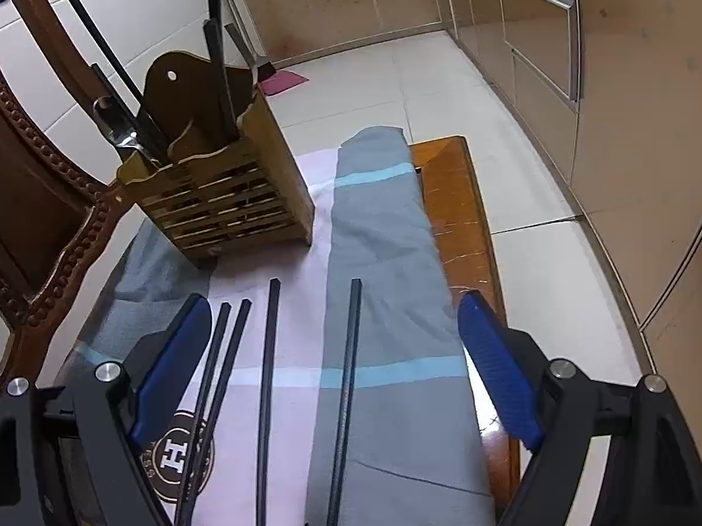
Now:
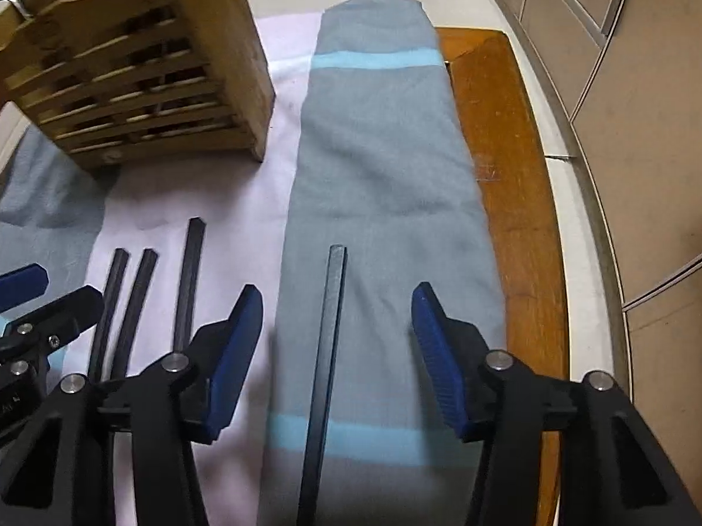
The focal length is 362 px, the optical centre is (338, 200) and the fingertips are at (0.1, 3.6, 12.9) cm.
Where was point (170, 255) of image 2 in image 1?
[259, 302]
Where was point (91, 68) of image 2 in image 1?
[208, 194]
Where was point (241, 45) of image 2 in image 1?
[291, 178]
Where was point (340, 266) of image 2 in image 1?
[358, 289]
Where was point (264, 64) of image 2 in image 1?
[305, 188]
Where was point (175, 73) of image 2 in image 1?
[258, 196]
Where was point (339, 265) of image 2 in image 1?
[357, 288]
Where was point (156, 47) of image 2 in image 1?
[247, 182]
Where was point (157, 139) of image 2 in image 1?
[246, 236]
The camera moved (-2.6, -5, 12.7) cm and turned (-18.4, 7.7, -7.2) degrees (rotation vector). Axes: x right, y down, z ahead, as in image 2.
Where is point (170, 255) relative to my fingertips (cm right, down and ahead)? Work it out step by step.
Same point in image 1: (259, 302)
Lens distortion: large, but it mostly cancels out here
Corrected for the turn = (259, 302) rotated by (18.4, -7.7, 7.2) degrees = (204, 171)
Disparity in y = 171 − 255 = -84 px
Pixels from centre = 171 − 200 = -29 px
Depth = (focal length × move down − pixels from centre × move ahead) / disparity = (362 × (-5) − (-29) × 12.7) / (-84) = (-1810 − (-368.3)) / (-84) = -1441.7 / (-84) = 17.2 cm
Right of the camera ≈ -8.8 cm
Down from the camera ≈ 2.8 cm
Offset = (right, down, depth) − fingertips = (-8.8, 2.8, 17.2) − (0.1, 3.6, 12.9) = (-8.9, -0.8, 4.3) cm
Between the fingers? no
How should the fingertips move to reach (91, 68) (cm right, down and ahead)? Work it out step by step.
Same point in image 1: (208, 194)
Lens distortion: too large to triangulate
Depth by eye ≈ 13.2 cm
Right of the camera ≈ -11.5 cm
Down from the camera ≈ -6.2 cm
Offset = (right, down, depth) − fingertips = (-11.5, -6.2, 13.2) − (0.1, 3.6, 12.9) = (-11.6, -9.8, 0.3) cm
Between the fingers? no
